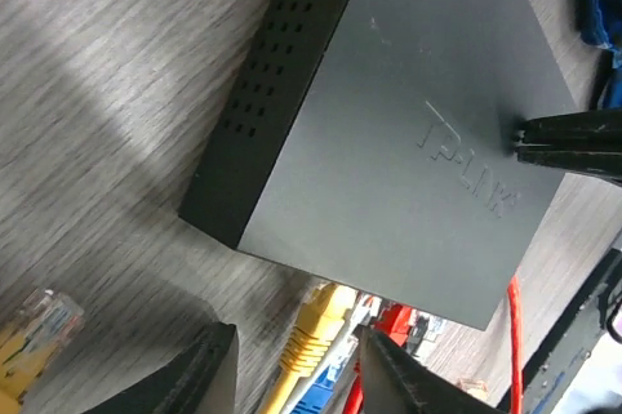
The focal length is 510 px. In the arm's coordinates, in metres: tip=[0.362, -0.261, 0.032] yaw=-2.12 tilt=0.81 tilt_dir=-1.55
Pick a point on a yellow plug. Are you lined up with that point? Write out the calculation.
Yellow plug: at (320, 320)
Going straight down, the gripper lands at: (261, 311)
Offset right in the picture ≈ 0.010 m
Offset up in the picture ≈ 0.000 m
Picture right, in the arm's axes = (cos(yaw), sin(yaw)) = (cos(-2.12), sin(-2.12)) = (-0.522, -0.853)
Picture up, in the arm's axes = (-sin(yaw), cos(yaw)) = (0.853, -0.522)
Move = offset right × picture right + offset up × picture up = 0.010 × (-0.522, -0.853) + 0.000 × (0.853, -0.522) = (-0.005, -0.009) m
Goal = tip + move = (0.362, -0.261) + (-0.005, -0.009) = (0.357, -0.270) m
Length of the move = √((-0.005)² + (-0.009)²) = 0.010 m
Lined up (within 0.02 m)? 0.010 < 0.02, so yes
